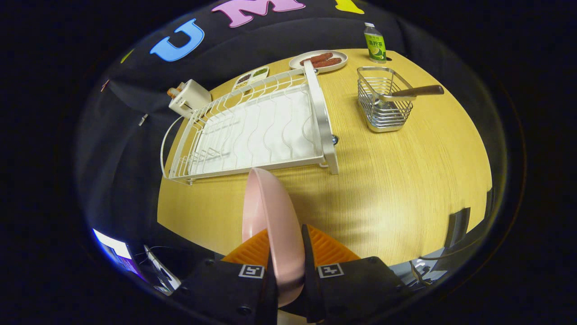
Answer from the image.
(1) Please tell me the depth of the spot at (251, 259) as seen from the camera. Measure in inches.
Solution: It's roughly 3.0 in from the lens.
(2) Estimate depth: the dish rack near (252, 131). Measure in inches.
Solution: It's 13.2 in away.
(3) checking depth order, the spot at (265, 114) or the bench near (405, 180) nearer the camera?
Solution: The bench near (405, 180) is closest.
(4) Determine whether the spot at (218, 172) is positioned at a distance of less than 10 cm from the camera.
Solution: Nope.
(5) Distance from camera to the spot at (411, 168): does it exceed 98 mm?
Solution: Yep.
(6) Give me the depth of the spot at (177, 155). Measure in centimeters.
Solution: Roughly 31.3 cm from the viewpoint.
